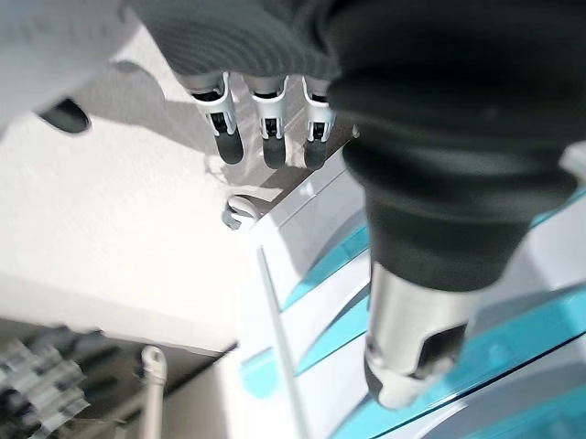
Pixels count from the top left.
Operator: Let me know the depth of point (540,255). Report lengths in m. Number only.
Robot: 0.299
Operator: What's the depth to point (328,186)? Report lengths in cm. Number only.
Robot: 61.1
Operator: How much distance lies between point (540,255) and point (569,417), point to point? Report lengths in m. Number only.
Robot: 0.151
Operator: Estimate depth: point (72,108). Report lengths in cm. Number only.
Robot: 59.5
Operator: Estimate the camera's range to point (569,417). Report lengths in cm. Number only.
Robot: 23.5
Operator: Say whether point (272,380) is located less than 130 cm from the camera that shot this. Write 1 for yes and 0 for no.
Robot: 1
